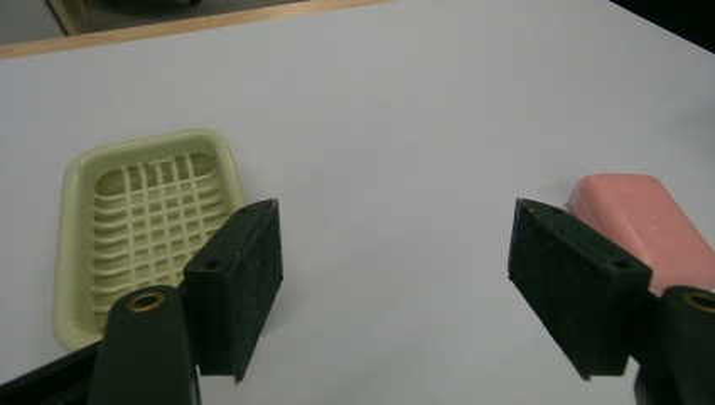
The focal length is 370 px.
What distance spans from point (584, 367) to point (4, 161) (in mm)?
321

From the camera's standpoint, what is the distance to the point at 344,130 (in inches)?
10.95

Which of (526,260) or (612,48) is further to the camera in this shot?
(612,48)

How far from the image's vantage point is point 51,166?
9.19 inches

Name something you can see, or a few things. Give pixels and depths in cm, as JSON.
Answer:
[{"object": "dish", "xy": [144, 223], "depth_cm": 19.7}, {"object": "soap", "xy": [645, 228], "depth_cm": 20.6}]

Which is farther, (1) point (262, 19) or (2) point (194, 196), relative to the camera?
(1) point (262, 19)

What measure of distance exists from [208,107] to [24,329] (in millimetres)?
178

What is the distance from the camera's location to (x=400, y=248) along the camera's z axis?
217 millimetres

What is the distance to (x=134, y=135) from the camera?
0.842 feet

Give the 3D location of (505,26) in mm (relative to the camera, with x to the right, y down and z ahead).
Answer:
(166, -199, 410)

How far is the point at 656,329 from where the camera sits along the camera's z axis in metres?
0.063

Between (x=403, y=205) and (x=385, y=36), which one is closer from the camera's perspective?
(x=403, y=205)

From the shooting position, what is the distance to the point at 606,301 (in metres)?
0.067

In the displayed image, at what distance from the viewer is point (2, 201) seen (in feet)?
0.703

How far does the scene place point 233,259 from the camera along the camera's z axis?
0.071 metres

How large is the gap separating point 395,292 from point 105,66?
30.2cm

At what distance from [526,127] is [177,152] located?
0.859 feet

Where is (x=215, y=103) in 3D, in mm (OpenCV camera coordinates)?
(-112, -77, 285)
